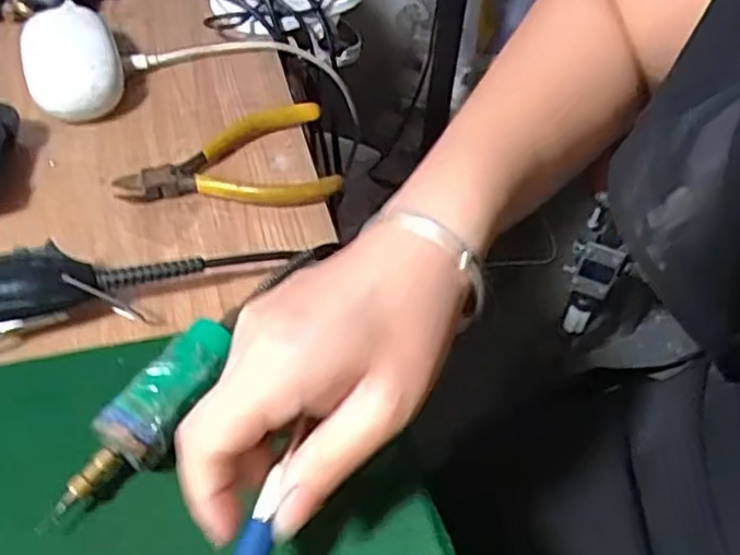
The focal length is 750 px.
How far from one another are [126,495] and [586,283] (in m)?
0.86

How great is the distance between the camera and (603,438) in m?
0.47

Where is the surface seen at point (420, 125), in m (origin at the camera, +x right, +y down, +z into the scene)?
(0.093, -0.283, 1.419)

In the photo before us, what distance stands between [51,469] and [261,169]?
0.21m

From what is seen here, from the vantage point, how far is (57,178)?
42.2 centimetres

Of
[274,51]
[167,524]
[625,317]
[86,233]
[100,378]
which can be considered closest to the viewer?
[167,524]

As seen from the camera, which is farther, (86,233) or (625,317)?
(625,317)

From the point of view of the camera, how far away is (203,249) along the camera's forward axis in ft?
1.29

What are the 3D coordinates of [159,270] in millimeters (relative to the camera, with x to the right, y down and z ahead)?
(-99, -3, 350)

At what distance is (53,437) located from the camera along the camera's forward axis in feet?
1.03

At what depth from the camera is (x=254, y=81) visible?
1.602 feet

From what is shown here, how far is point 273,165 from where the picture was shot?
43.7 cm

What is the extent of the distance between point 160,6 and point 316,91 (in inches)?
4.99

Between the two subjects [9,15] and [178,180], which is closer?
[178,180]

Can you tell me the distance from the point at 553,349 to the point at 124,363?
105.2 centimetres

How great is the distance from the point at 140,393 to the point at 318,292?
0.10m

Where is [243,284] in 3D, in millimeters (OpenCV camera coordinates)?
(-63, 4, 372)

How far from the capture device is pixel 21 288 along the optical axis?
334 mm

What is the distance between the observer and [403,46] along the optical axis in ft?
4.71

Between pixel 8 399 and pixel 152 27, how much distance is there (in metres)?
0.30

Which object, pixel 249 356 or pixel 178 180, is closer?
pixel 249 356

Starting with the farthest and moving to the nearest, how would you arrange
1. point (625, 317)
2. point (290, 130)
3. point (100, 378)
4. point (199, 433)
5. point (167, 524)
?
1. point (625, 317)
2. point (290, 130)
3. point (100, 378)
4. point (167, 524)
5. point (199, 433)

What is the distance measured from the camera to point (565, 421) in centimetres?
50.2
